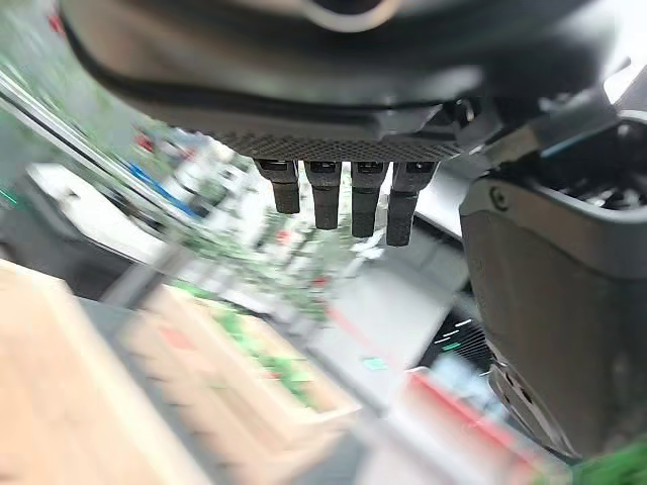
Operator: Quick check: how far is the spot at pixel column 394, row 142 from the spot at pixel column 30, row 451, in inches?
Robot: 15.9 in
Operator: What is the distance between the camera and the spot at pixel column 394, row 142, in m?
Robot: 0.073 m
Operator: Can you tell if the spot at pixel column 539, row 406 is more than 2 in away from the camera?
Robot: Yes
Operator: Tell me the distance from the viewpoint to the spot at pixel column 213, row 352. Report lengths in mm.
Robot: 569 mm
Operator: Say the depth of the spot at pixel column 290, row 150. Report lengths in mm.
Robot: 84 mm
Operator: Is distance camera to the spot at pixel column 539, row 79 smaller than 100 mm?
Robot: Yes
